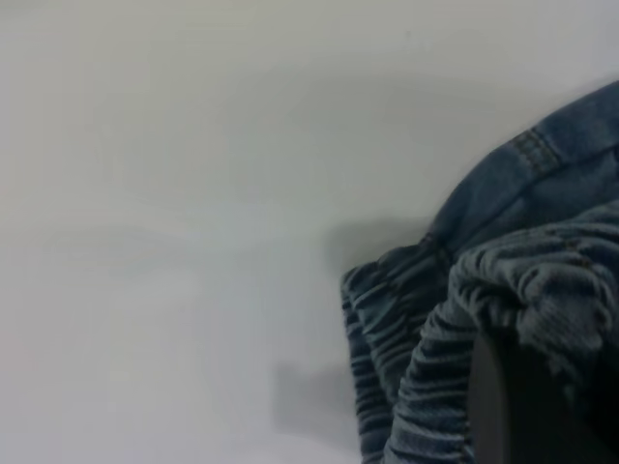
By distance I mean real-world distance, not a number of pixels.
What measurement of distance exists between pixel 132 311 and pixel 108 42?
13.1 centimetres

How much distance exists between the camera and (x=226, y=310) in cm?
27.1

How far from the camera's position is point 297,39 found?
275mm

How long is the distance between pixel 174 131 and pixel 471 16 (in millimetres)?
144

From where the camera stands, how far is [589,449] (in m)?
0.083

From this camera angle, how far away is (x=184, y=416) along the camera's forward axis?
27.1 cm

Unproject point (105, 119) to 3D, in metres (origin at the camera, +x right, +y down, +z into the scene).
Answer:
(-0.101, -0.057, 0.286)

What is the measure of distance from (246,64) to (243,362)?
138 mm

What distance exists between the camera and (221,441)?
10.51 inches

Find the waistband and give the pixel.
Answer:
(406, 320)

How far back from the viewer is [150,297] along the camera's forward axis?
27.8cm

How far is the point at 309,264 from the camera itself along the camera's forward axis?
0.264m

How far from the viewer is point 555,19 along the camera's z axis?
25.9 centimetres

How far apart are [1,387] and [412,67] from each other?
0.240 m

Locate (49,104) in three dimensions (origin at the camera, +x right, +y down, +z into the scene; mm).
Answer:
(-130, -65, 292)
